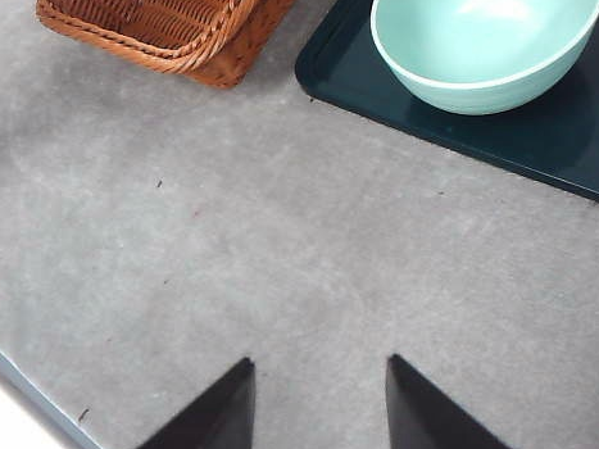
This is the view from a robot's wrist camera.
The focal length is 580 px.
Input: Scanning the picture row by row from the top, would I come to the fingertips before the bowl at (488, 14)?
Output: No.
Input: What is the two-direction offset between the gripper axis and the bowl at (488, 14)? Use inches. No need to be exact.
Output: It's 4 in right and 3 in up.
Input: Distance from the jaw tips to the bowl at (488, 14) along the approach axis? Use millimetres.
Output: Still 281 mm.
